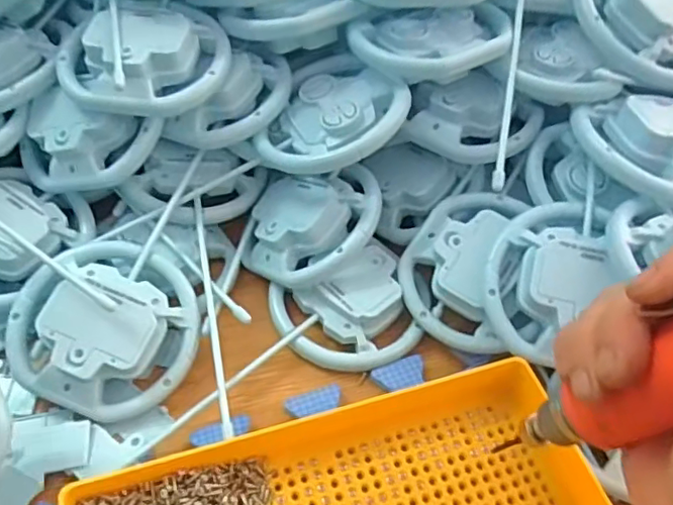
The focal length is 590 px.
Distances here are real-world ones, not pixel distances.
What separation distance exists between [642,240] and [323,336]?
0.191 m

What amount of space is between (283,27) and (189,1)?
0.241ft

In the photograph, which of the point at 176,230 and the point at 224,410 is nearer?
the point at 224,410

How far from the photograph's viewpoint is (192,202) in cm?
39.8

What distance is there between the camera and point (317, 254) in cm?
38.3

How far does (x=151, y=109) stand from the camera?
35.8cm

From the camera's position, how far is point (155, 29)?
0.364 m

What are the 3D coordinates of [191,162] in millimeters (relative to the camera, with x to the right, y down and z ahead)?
(-98, -61, 399)

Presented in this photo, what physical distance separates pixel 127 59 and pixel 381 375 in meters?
0.242

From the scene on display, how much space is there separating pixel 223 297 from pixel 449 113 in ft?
0.617

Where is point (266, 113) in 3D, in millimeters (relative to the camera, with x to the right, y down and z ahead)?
(-46, -91, 386)

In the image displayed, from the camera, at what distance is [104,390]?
1.120 ft

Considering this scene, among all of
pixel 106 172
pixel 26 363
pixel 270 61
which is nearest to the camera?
pixel 26 363

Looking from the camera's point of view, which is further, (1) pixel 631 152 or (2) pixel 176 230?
(2) pixel 176 230

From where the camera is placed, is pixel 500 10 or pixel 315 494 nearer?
pixel 315 494

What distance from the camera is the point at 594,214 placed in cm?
35.5

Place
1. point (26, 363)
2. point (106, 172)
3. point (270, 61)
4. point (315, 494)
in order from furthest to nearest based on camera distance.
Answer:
point (270, 61)
point (106, 172)
point (26, 363)
point (315, 494)

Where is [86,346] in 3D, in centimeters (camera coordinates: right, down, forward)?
(-13.7, 5.2, 32.5)

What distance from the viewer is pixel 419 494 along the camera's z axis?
304mm

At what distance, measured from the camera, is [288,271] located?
37.8 centimetres

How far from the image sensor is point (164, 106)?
360 mm

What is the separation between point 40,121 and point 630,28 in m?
0.380

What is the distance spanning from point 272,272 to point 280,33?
0.159m
